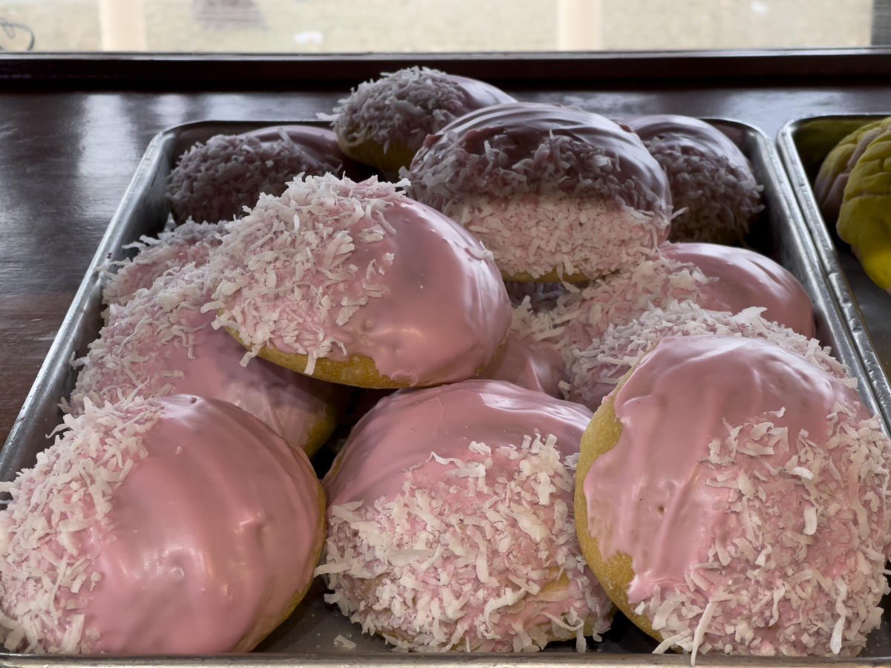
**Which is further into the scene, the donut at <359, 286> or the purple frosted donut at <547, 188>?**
The purple frosted donut.

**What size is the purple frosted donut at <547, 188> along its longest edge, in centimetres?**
11.2 centimetres.

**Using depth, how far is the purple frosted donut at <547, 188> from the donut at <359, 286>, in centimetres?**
11.7 centimetres.

